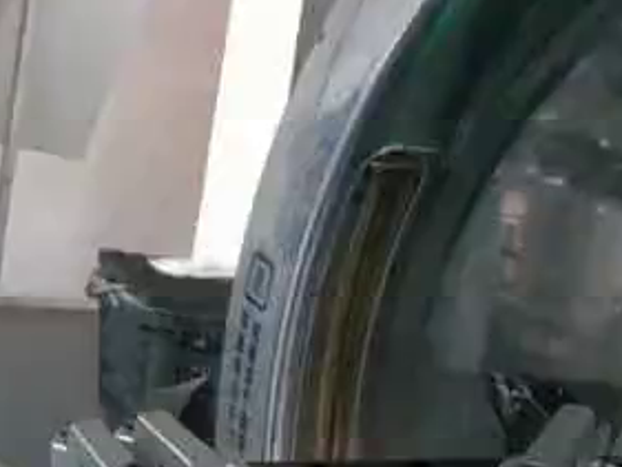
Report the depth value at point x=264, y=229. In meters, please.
0.31m.
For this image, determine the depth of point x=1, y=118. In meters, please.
1.39m.
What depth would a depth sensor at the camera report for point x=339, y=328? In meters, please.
0.29m.
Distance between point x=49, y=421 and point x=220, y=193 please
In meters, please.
0.76m.
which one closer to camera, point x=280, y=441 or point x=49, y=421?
Point x=280, y=441.
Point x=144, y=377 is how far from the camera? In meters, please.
1.56m.
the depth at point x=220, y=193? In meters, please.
2.10m.
